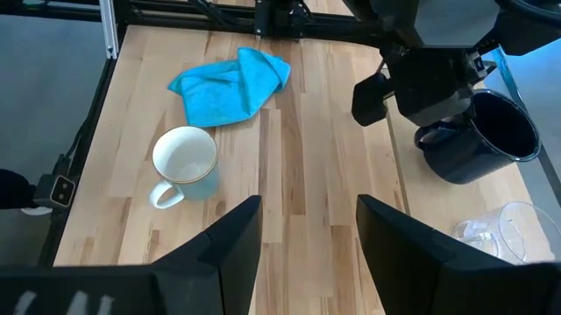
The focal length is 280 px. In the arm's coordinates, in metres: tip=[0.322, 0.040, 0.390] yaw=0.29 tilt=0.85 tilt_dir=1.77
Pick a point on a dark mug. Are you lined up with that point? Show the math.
Dark mug: pixel (481, 138)
Where the gripper would land if lowered straight down: (268, 283)
Error right in the picture: about 0.234 m
Error up in the picture: about 0.139 m
Picture right, in the arm's axes = (cos(yaw), sin(yaw)) = (cos(0.29), sin(0.29)) = (0.958, 0.286)
Picture up, in the arm's axes = (-sin(yaw), cos(yaw)) = (-0.286, 0.958)
Move = error right * picture right + error up * picture up = 0.234 * (0.958, 0.286) + 0.139 * (-0.286, 0.958) = (0.184, 0.200) m
Target = tip + move = (0.322, 0.040) + (0.184, 0.200) = (0.506, 0.240) m
Length of the move = sqrt(0.184^2 + 0.200^2) = 0.272 m
Lined up (within 0.02 m)? 0.272 >= 0.02, so no
